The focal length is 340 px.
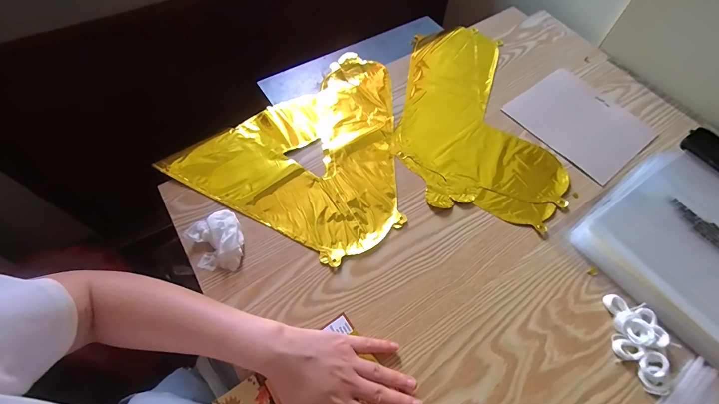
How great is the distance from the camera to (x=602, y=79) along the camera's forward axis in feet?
2.053

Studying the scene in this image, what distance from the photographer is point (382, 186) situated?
19.33 inches

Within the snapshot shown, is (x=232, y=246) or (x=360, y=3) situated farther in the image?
(x=360, y=3)

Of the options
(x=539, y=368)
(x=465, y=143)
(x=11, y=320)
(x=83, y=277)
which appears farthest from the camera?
(x=465, y=143)

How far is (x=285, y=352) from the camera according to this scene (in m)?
0.326

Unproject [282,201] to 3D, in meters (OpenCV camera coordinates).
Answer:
(-0.108, 0.000, 0.474)

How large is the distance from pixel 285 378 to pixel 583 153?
0.540m

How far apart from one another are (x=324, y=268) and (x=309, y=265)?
20 mm

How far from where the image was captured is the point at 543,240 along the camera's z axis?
1.489 ft

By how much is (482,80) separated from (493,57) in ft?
0.244

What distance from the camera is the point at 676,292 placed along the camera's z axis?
15.94 inches

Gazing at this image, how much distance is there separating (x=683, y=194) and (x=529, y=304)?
27.9 centimetres

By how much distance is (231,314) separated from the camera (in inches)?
13.44

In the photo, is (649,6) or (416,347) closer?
(416,347)

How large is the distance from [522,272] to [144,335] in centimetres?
43.2

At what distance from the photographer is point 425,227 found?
18.10 inches

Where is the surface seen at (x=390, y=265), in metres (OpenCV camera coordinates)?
(0.039, 0.081, 0.430)

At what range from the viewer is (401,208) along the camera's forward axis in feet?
1.558

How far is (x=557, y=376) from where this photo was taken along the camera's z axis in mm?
370

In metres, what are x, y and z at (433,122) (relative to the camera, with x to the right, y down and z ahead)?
(0.122, -0.131, 0.555)

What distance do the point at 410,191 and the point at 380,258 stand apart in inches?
4.49

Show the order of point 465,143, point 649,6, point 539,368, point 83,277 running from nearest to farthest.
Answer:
point 83,277 → point 539,368 → point 465,143 → point 649,6

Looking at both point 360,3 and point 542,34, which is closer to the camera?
point 542,34
